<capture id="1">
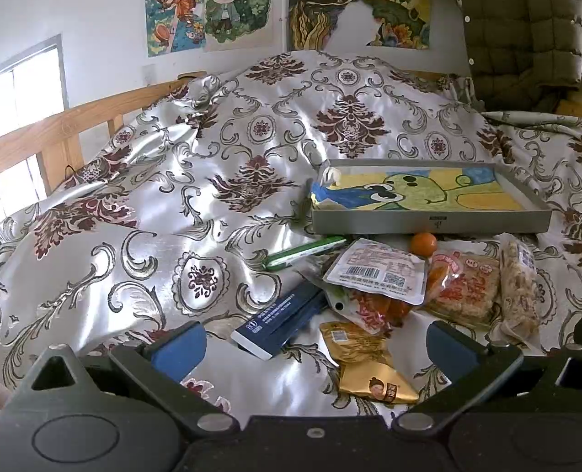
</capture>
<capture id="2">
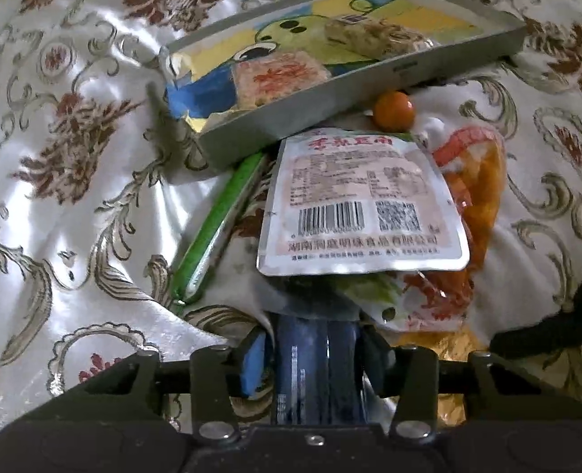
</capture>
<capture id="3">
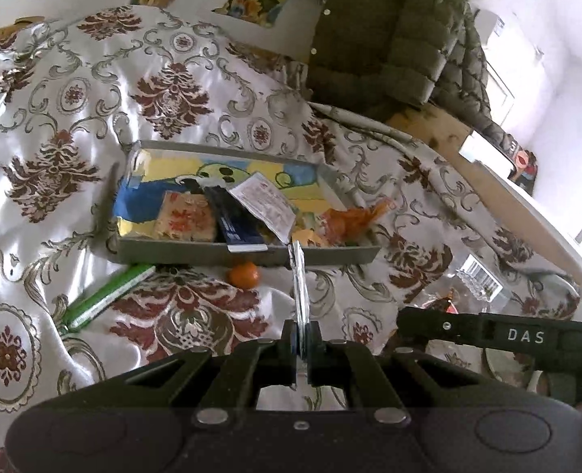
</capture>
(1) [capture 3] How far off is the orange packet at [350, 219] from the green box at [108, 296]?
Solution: Estimated: 34 cm.
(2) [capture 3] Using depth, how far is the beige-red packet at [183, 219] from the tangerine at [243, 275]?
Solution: Around 10 cm.
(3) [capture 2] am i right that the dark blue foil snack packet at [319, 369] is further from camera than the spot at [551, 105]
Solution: No
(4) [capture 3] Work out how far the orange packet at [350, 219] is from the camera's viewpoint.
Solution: It's about 45 cm away.
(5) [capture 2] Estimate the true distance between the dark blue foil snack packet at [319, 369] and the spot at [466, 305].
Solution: About 9 cm.
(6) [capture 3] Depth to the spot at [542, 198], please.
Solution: I'd say 199 cm.
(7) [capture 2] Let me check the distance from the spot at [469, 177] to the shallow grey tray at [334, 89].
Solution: Roughly 11 cm in a straight line.
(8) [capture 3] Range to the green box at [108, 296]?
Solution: Depth: 24 cm.
